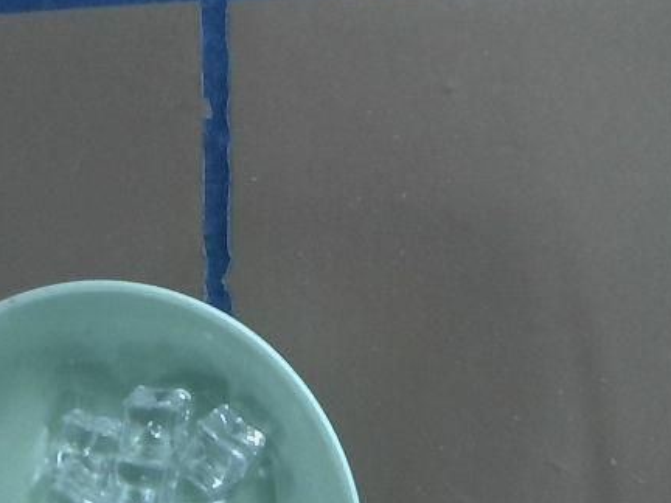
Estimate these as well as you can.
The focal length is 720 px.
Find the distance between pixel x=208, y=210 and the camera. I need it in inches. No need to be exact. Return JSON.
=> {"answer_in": 10}
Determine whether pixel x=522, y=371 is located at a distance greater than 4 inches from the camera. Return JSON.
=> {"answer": true}
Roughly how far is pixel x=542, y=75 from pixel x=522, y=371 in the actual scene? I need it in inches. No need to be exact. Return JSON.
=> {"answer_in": 4}
